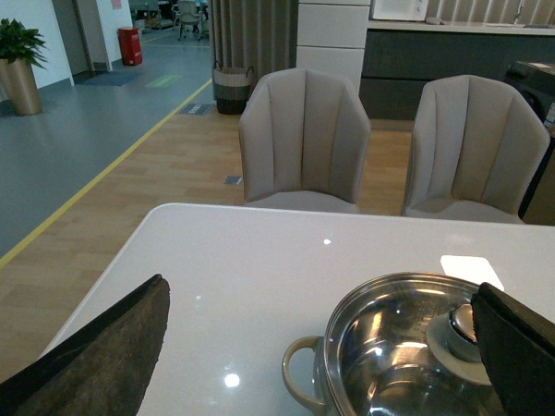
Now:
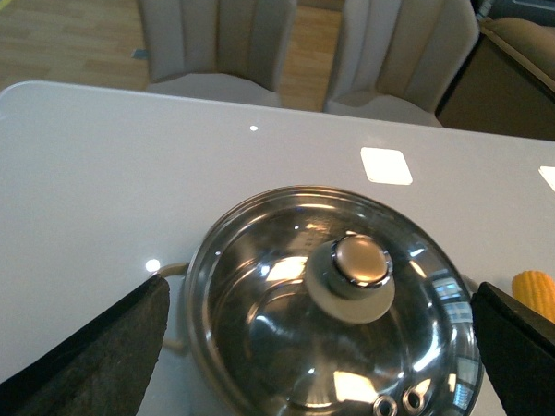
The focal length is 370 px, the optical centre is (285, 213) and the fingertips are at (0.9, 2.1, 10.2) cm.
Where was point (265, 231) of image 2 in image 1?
[381, 315]
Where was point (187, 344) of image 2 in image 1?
[327, 403]
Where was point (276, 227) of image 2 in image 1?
[391, 311]
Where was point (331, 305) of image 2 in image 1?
[457, 367]
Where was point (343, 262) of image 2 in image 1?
[462, 327]
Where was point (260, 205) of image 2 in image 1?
[375, 290]
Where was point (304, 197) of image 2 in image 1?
[413, 283]
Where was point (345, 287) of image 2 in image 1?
[468, 350]
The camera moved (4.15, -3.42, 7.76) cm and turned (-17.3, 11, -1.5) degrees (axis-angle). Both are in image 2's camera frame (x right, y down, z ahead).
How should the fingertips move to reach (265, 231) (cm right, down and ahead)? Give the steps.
Same point in image 1: (381, 315)
Lens distortion: small
With the camera's turn undone = (381, 315) rotated by (17.3, -11, 1.5) degrees = (304, 201)
Shift in x = 304 - 265 = 39 px
Pixels from centre = 304 - 285 = 19 px
Depth = (focal length × move right - pixels from centre × move ahead) / shift = (370 × 4.15 - 19 × 7.76) / 39 = (1535.5 - 147.44) / 39 = 1388.06 / 39 = 35.6 cm
Right of the camera = (x - centre x) × depth / focal length = (265 - 285) × 35.6 / 370 = -1.9 cm
Down from the camera = (y - centre y) × depth / focal length = (231 - 213) × 35.6 / 370 = 1.7 cm
Offset = (right, down, depth) - fingertips = (-1.9, 1.7, 35.6) - (0.9, 2.1, 10.2) = (-2.8, -0.4, 25.4) cm
Between the fingers? no
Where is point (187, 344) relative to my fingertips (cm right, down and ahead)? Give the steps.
Same point in image 1: (327, 403)
Lens distortion: small
With the camera's turn undone = (327, 403) rotated by (17.3, -11, 1.5) degrees = (251, 277)
Shift in y = 277 - 344 = -67 px
Pixels from centre = 277 - 213 = 64 px
Depth = (focal length × move down - pixels from centre × move ahead) / shift = (370 × (-3.42) - 64 × 7.76) / (-67) = (-1265.4 - 496.64) / (-67) = -1762.04 / (-67) = 26.3 cm
Right of the camera = (x - centre x) × depth / focal length = (187 - 285) × 26.3 / 370 = -7.0 cm
Down from the camera = (y - centre y) × depth / focal length = (344 - 213) × 26.3 / 370 = 9.3 cm
Offset = (right, down, depth) - fingertips = (-7.0, 9.3, 26.3) - (0.9, 2.1, 10.2) = (-7.9, 7.2, 16.1) cm
Between the fingers? no
